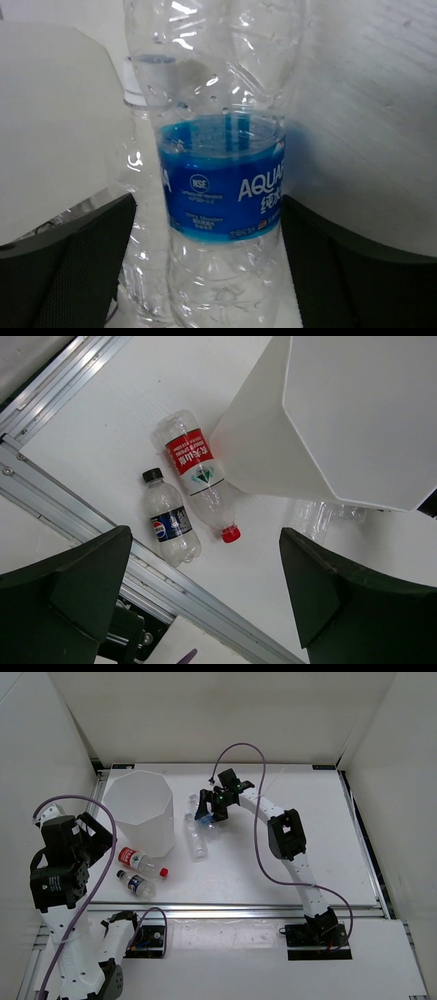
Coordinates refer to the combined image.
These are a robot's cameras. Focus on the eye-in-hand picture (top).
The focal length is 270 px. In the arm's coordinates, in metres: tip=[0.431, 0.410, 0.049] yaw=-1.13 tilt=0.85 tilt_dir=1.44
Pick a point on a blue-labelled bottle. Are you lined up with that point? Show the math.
Blue-labelled bottle: pixel (218, 184)
Where the gripper would land if it went straight down: (207, 197)
Error right in the image ~ 0.031 m
Error up in the image ~ 0.031 m
Image right, in the arm's axes = (cos(yaw), sin(yaw)) = (cos(-1.13), sin(-1.13)) = (0.427, -0.904)
Image up, in the arm's axes = (-sin(yaw), cos(yaw)) = (0.904, 0.427)
Move = error right * image right + error up * image up = 0.031 * (0.427, -0.904) + 0.031 * (0.904, 0.427) = (0.041, -0.015) m
New position = tip + move = (0.431, 0.410) + (0.041, -0.015) = (0.472, 0.395) m
Distance to move = sqrt(0.041**2 + (-0.015)**2) = 0.044 m
Lined up (within 0.02 m)? 0.044 >= 0.02, so no
